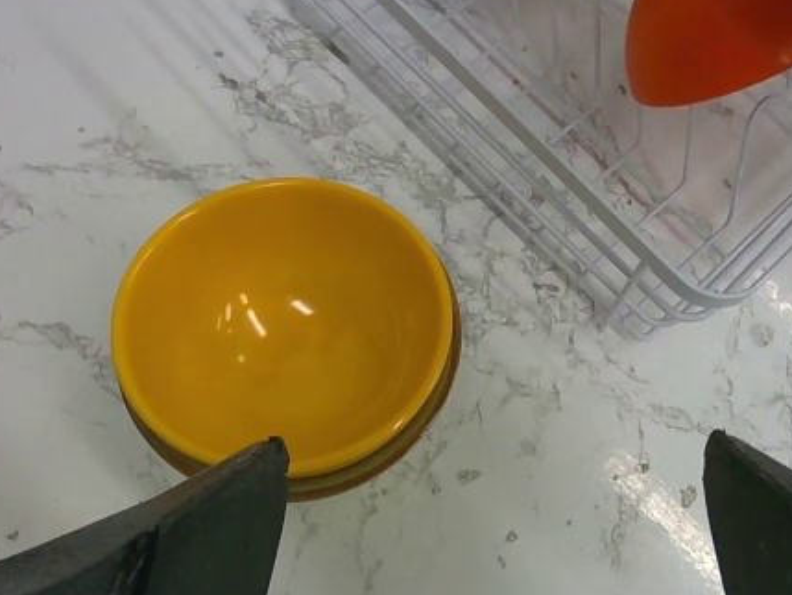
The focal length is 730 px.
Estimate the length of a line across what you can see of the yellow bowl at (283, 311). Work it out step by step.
Physical size: about 11.1 cm
Edges: (117, 300), (449, 349)
Size in the image = sqrt((449 - 117)^2 + (349 - 300)^2) = 336 px
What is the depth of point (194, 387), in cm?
25.1
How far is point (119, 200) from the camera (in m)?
0.352
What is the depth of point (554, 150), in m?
0.384
